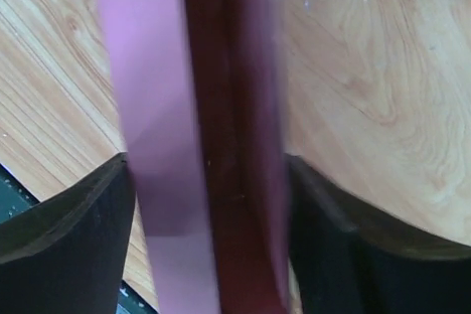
Prompt: Estimate the left/right move needed to align the gripper with the slim pink card box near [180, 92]. I need it in cm.
Response: 0.2 left

Prompt: Looking at this photo, what's the depth of the slim pink card box in cm? Leave out the unit.
Response: 11.5

